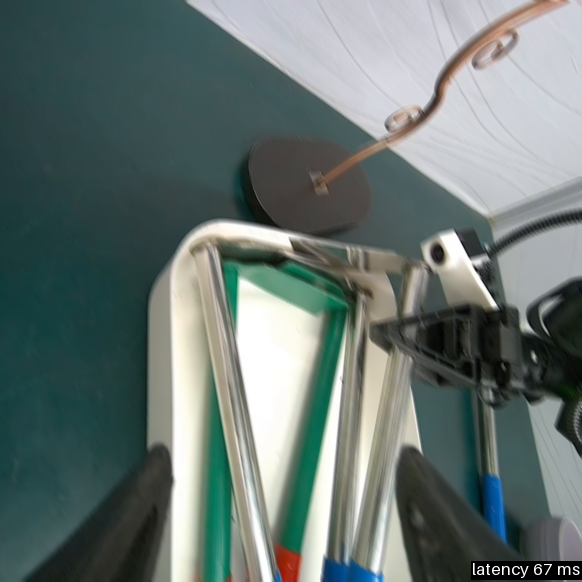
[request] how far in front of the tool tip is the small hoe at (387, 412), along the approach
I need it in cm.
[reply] about 12.5 centimeters
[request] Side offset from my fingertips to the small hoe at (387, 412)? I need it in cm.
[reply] right 8.3 centimeters
